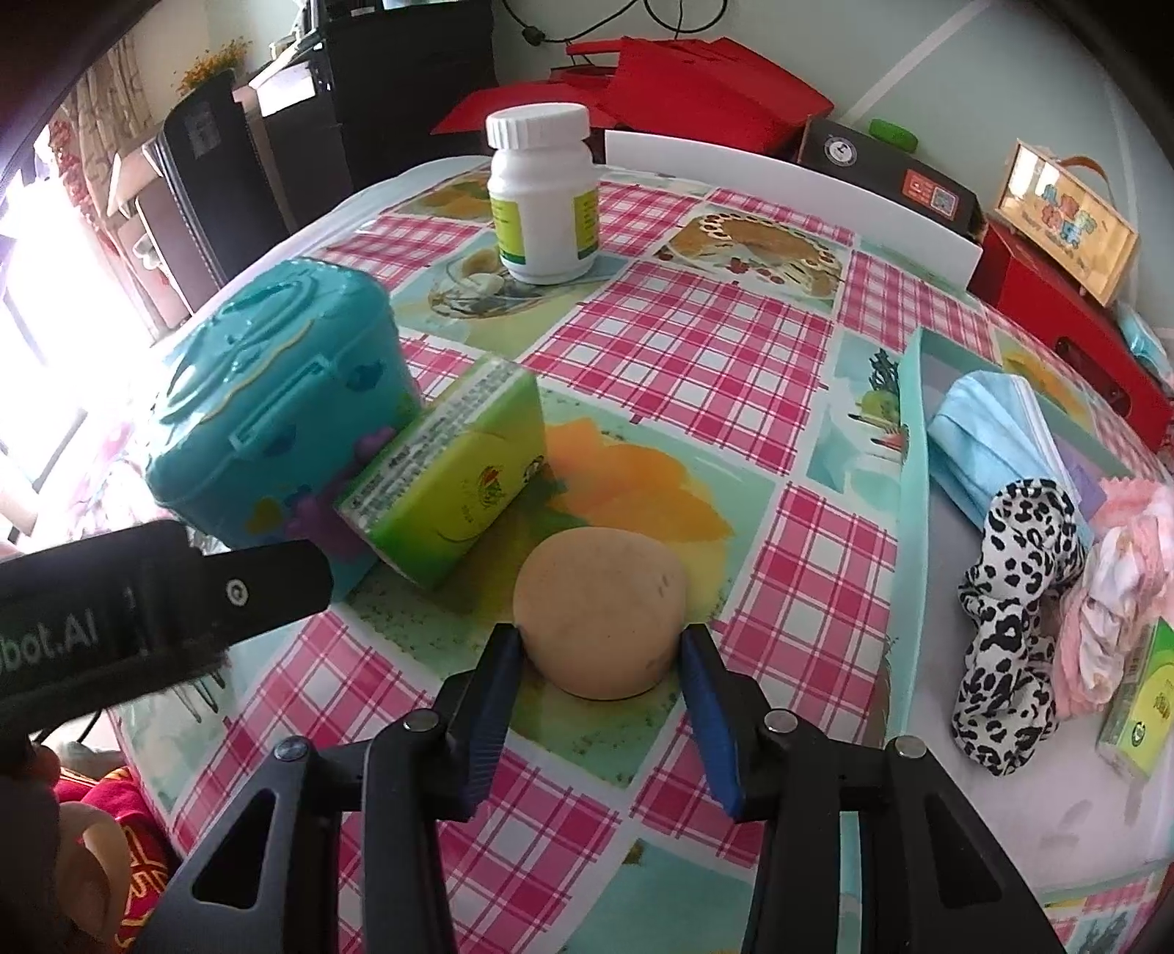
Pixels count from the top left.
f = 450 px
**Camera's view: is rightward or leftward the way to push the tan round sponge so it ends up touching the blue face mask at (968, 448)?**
rightward

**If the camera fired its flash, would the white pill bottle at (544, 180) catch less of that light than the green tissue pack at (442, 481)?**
yes

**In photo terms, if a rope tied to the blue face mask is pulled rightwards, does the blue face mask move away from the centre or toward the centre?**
away from the centre

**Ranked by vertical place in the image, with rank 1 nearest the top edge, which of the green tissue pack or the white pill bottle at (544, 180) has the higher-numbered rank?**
the green tissue pack

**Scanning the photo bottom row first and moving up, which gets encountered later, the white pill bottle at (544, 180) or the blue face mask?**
the white pill bottle

